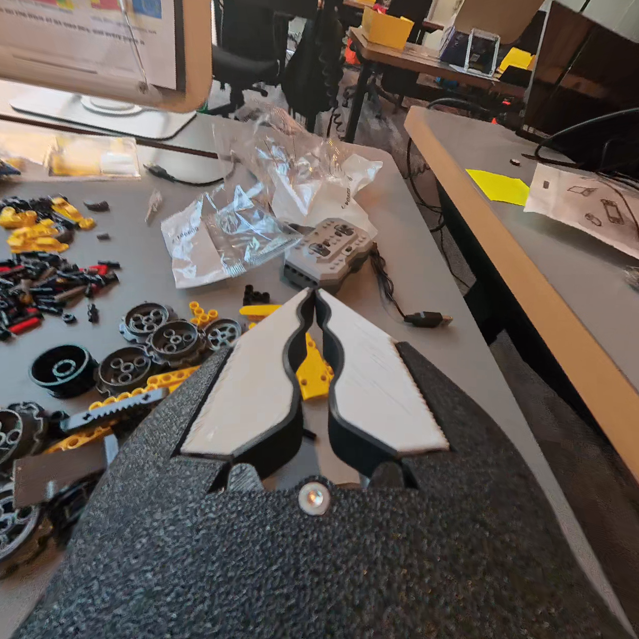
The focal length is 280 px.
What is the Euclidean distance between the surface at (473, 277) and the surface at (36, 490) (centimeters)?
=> 157 centimeters
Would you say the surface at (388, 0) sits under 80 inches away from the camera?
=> No
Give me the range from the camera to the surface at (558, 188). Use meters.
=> 0.31 meters
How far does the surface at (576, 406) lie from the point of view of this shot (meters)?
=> 0.23 meters
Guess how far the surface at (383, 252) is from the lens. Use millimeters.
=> 350 millimeters
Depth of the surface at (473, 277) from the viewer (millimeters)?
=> 1393 millimeters
